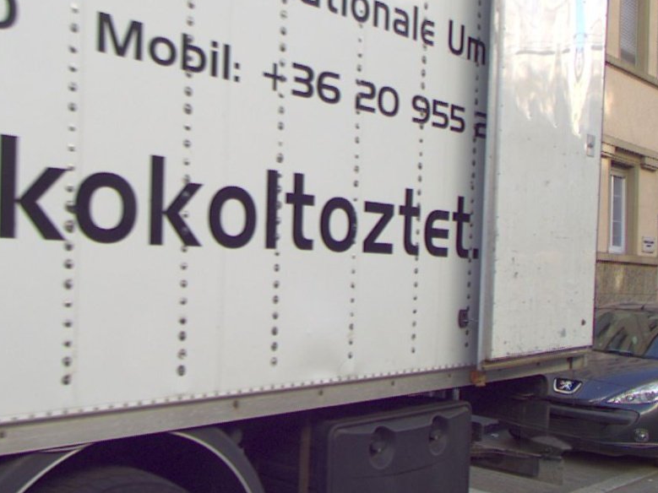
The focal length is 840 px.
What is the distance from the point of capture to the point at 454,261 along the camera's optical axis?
360 cm

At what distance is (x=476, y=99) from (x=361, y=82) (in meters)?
0.81

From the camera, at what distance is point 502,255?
363 centimetres

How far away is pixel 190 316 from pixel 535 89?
6.80 ft

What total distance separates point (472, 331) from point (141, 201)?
1872 mm

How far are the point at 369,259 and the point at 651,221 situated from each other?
53.0ft

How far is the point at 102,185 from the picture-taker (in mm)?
2277

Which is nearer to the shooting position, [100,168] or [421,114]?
[100,168]

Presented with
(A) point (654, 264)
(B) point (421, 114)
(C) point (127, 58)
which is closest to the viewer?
(C) point (127, 58)

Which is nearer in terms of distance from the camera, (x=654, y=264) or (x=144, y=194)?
(x=144, y=194)

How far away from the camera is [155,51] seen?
2.38 m

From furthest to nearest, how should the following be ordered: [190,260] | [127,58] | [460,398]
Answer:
[460,398], [190,260], [127,58]

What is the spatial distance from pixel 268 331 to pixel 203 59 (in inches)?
34.1

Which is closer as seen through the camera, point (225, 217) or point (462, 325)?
point (225, 217)

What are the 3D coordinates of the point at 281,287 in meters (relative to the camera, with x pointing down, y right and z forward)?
(0.13, -0.16, 2.78)

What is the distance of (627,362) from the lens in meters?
8.09

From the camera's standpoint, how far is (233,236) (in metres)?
2.64

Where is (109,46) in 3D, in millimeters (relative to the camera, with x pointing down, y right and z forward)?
(-523, -599, 2239)

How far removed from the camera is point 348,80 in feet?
9.64

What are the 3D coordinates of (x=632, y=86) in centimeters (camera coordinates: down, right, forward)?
(-287, 561, 1694)

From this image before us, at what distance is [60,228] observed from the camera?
2150 mm

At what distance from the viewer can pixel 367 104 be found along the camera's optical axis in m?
3.18

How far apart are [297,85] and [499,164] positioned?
1.16 m
